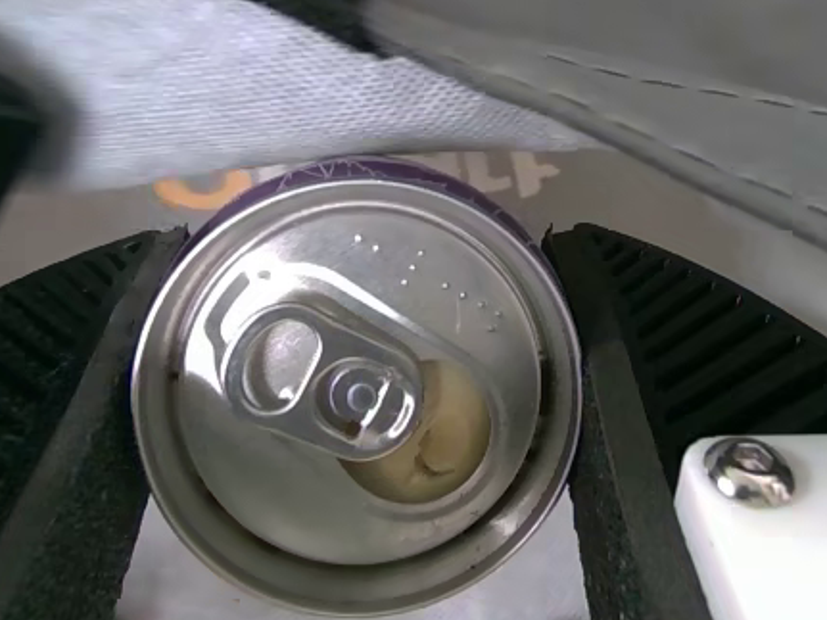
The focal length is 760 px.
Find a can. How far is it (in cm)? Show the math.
Position in the image: (354, 386)
Edge pixels: (355, 158), (355, 615)
Apparent size = 615 - 158 = 457 px
Real size ≈ 5.6 cm
Distance from the camera = focal length * real size / apparent size = 760 * 5.6 / 457 = 9.3 cm
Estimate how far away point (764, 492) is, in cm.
6.3
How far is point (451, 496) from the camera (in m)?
0.09
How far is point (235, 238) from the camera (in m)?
0.09
